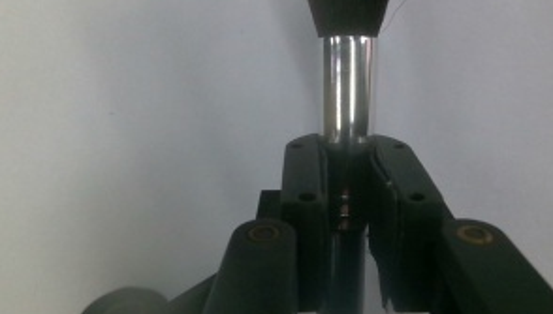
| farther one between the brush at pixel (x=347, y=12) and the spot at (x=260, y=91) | The spot at (x=260, y=91). |
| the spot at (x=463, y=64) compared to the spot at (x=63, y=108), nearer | The spot at (x=463, y=64). |
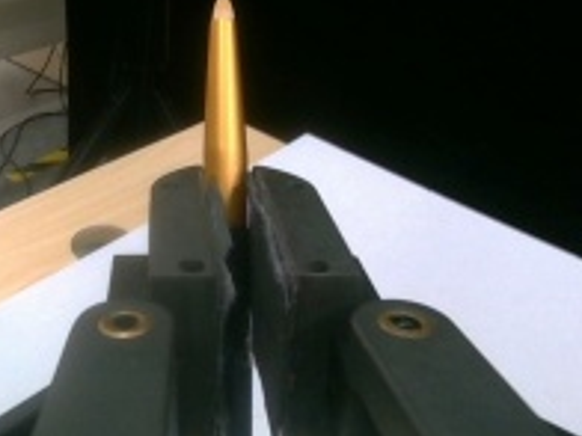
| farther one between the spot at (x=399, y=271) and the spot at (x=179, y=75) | The spot at (x=179, y=75). |
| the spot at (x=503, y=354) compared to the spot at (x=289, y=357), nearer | The spot at (x=289, y=357). |
